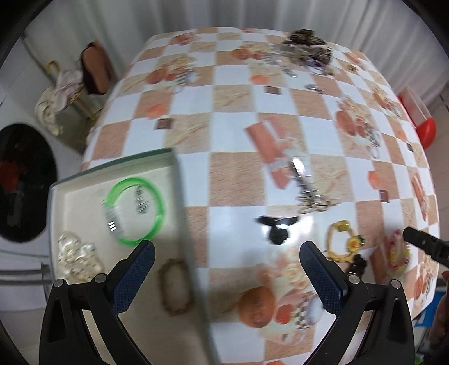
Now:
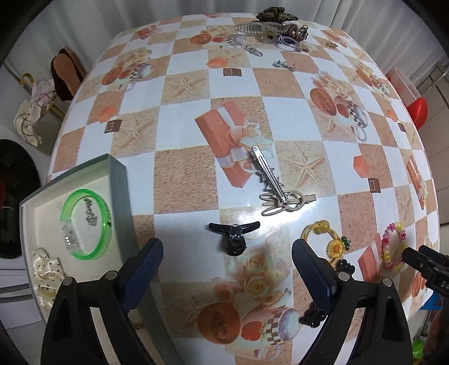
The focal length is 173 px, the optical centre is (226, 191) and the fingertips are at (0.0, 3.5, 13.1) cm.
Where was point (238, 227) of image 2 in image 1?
[282, 220]
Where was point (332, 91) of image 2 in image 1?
[352, 114]
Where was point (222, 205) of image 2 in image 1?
[268, 202]
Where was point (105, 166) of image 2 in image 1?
[165, 159]
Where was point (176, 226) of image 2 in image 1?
[228, 217]
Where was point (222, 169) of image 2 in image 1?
[268, 173]
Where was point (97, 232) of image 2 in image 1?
[148, 219]
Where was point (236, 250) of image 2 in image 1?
[279, 239]
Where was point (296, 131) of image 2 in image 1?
[325, 147]
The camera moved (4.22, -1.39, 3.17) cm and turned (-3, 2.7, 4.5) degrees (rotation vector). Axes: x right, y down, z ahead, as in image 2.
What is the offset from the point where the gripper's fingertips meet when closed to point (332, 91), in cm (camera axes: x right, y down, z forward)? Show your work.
Match in image 1: (352, 114)
Lens distortion: too large to triangulate
Depth by eye ≈ 20.2 cm
Right of the camera ≈ 16.7 cm
Down from the camera ≈ -15.8 cm
Offset = (right, down, depth) − fingertips = (16.7, -15.8, 20.2) − (0.0, 3.5, 13.1) = (16.7, -19.3, 7.1) cm
If I closed now, would that point be between the fingertips? no
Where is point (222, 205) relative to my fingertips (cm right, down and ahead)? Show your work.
Match in image 1: (268, 202)
Lens distortion: small
With the camera's turn undone = (268, 202) rotated by (3, -2.7, -4.5) degrees = (260, 190)
Disparity in x = 260 − 222 = 38 px
Pixels from centre = 260 − 226 = 34 px
Depth = (focal length × move right − pixels from centre × move ahead) ÷ disparity = (173 × 4.22 − 34 × 3.17) ÷ 38 = (730.06 − 107.78) ÷ 38 = 622.28 ÷ 38 = 16.4 cm
Right of the camera = (x − centre x) × depth ÷ focal length = (222 − 226) × 16.4 ÷ 173 = -0.4 cm
Down from the camera = (y − centre y) × depth ÷ focal length = (205 − 191) × 16.4 ÷ 173 = 1.3 cm
Offset = (right, down, depth) − fingertips = (-0.4, 1.3, 16.4) − (0.0, 3.5, 13.1) = (-0.4, -2.2, 3.3) cm
If I closed now, would that point be between the fingertips? no
